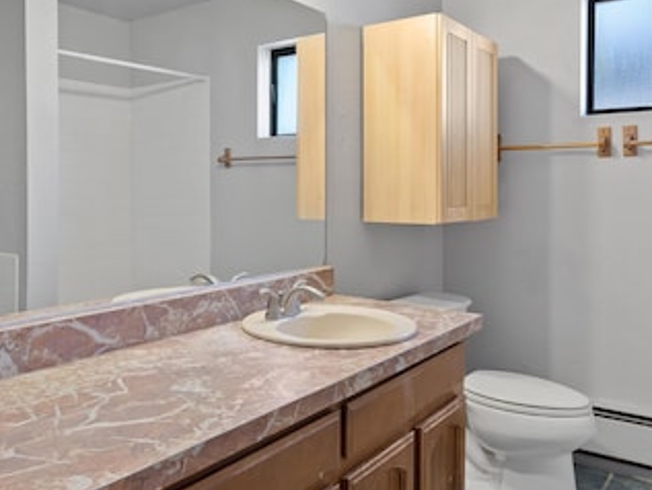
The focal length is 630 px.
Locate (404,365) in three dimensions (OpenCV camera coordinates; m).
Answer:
(0.18, 0.29, 1.59)

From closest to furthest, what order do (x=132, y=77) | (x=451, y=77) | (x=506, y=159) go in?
1. (x=132, y=77)
2. (x=451, y=77)
3. (x=506, y=159)

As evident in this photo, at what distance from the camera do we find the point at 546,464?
2503mm

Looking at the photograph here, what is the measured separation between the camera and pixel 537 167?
2.99 meters

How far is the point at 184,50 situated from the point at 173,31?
7cm

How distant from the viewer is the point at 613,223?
2845 millimetres

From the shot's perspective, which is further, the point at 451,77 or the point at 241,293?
the point at 451,77

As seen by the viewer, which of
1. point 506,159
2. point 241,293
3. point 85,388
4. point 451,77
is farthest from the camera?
point 506,159

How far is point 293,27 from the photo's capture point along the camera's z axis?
83.7 inches

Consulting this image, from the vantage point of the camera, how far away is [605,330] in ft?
9.53

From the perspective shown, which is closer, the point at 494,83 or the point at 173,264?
the point at 173,264

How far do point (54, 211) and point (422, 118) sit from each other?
1.49m

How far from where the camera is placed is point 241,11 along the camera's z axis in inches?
74.2

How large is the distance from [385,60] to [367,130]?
0.93 feet

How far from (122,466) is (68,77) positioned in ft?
3.00

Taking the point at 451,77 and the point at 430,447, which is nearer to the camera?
the point at 430,447

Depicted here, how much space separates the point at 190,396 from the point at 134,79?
82 centimetres

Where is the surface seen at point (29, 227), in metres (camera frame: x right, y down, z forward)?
(-0.66, -0.04, 1.34)

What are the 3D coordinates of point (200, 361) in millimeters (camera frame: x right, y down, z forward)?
(-288, 260, 1429)

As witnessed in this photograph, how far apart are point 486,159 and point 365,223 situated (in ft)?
2.10

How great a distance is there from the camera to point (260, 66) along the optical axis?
2.00 metres

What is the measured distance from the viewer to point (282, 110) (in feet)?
6.89

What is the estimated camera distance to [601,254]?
9.47ft
